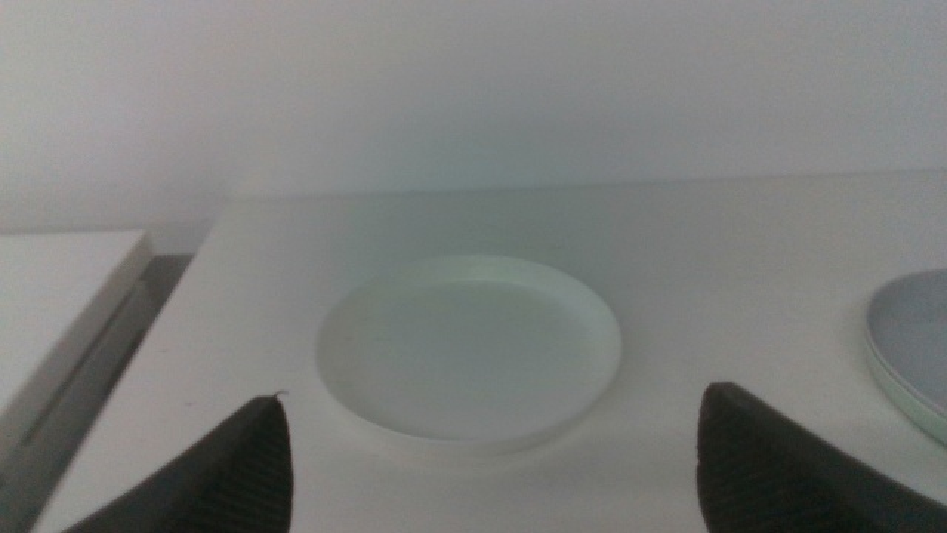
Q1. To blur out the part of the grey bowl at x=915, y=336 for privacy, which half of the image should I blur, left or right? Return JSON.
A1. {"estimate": "right"}

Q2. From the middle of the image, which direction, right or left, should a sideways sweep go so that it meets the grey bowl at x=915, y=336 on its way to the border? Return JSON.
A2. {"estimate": "right"}

